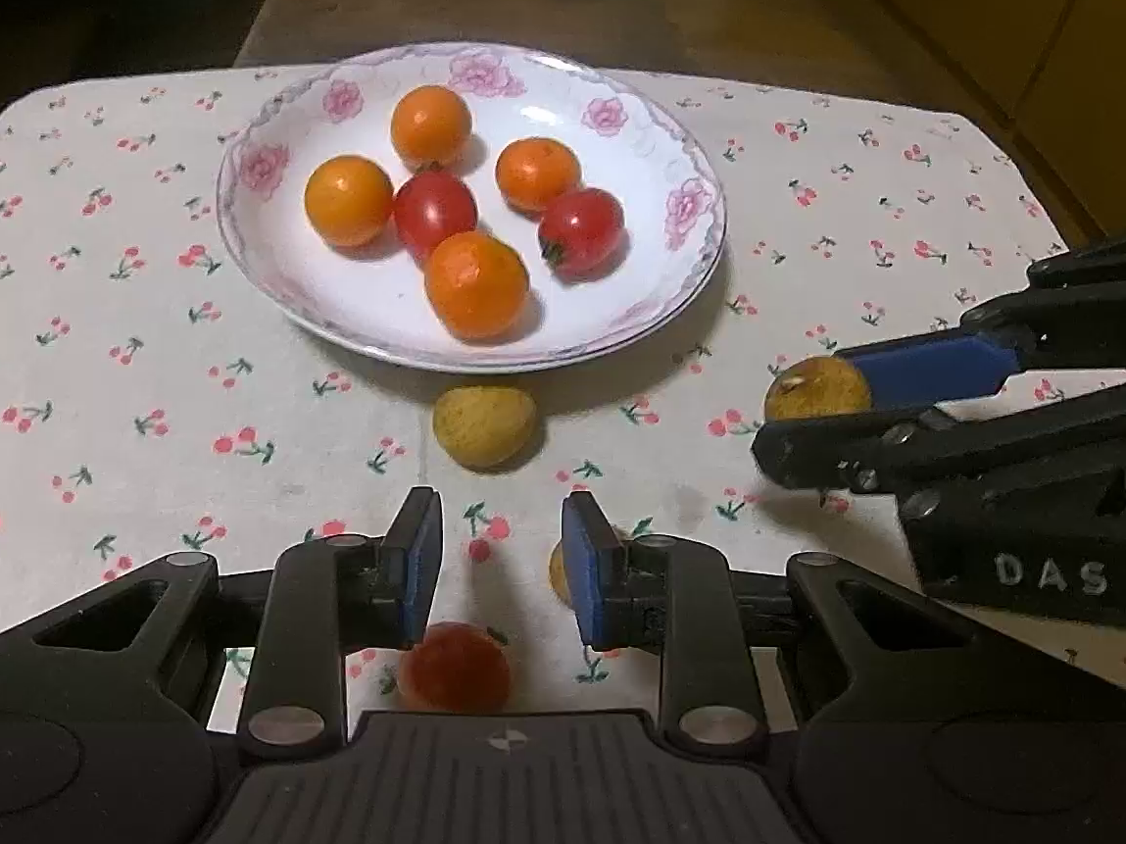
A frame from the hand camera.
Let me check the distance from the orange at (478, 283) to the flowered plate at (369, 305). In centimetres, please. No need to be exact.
5 cm
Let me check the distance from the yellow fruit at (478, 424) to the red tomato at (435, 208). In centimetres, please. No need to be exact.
8 cm
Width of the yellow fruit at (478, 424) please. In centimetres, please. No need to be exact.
3 cm
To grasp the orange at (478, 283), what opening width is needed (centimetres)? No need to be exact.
3 cm
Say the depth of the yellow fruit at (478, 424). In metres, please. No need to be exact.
0.21 m
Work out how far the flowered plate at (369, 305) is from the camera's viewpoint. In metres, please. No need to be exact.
0.25 m
